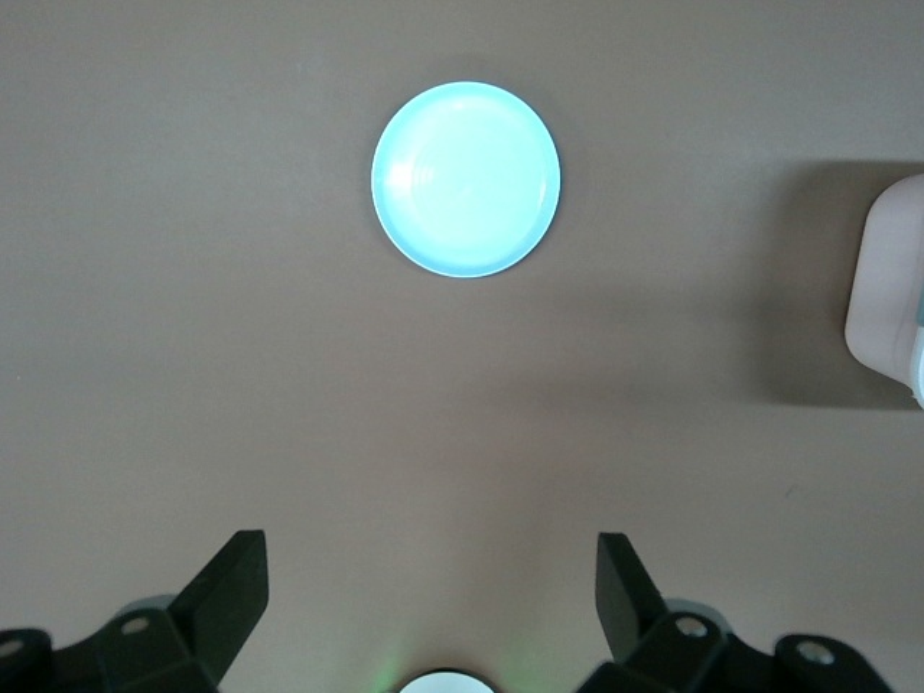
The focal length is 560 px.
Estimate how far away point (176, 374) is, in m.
0.618
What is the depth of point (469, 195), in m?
0.563
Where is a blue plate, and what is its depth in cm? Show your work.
Location: (465, 176)
Edge pixels: (466, 81), (466, 277)
Apparent size = 277 - 81 = 196 px
Actual size ≈ 18.7 cm
Distance = focal length · actual size / apparent size = 560 · 18.7 / 196 = 53.4 cm
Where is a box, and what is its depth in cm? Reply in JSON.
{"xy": [884, 296], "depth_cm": 51.5}
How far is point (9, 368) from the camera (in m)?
0.618
